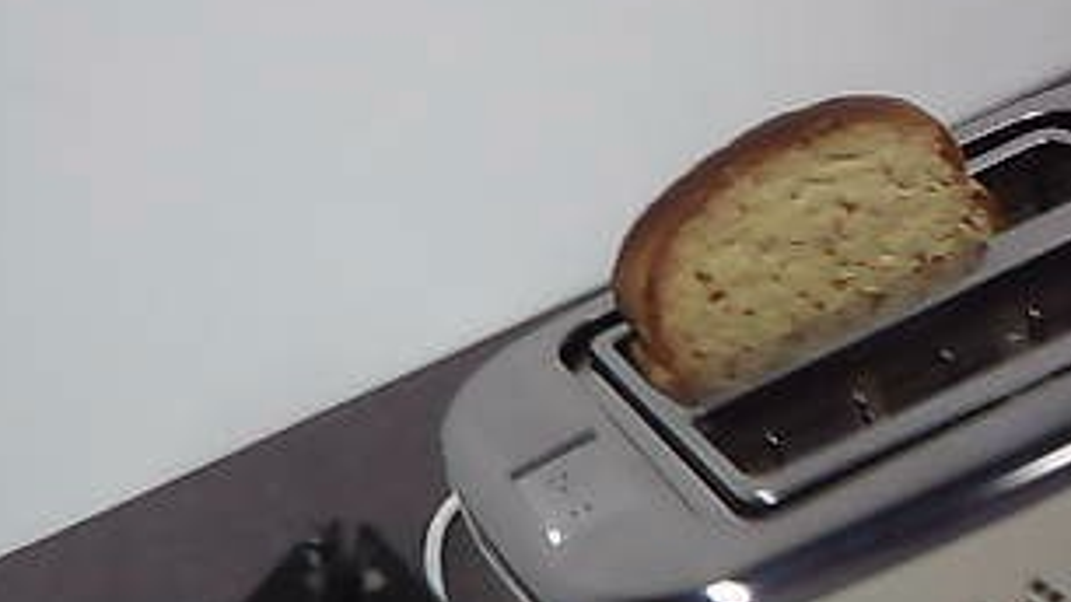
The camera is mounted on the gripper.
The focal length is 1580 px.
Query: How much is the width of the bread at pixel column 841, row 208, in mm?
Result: 60 mm
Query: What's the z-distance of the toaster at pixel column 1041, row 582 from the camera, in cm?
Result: 35.0 cm
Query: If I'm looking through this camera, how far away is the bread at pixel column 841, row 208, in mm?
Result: 427 mm
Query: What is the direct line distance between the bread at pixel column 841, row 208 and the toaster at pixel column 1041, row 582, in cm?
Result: 11.6 cm
